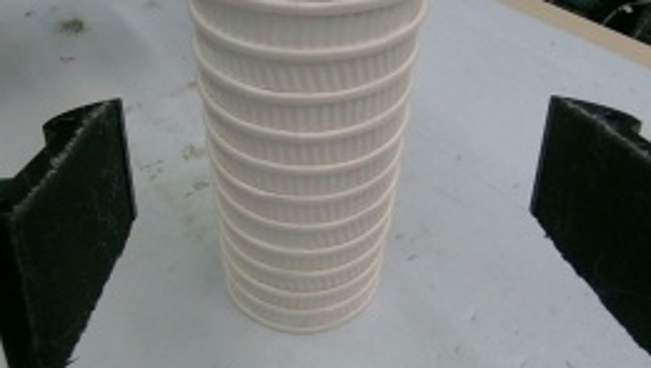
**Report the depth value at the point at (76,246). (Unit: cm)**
8.3 cm, roughly.

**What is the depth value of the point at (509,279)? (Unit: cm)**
I'd say 28.2 cm.

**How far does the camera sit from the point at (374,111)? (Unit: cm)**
Roughly 17.8 cm from the viewpoint.

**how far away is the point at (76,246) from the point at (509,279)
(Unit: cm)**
~24.1 cm

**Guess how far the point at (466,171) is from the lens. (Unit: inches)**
I'd estimate 13.2 in.

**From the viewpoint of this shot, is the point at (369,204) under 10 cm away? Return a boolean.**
False

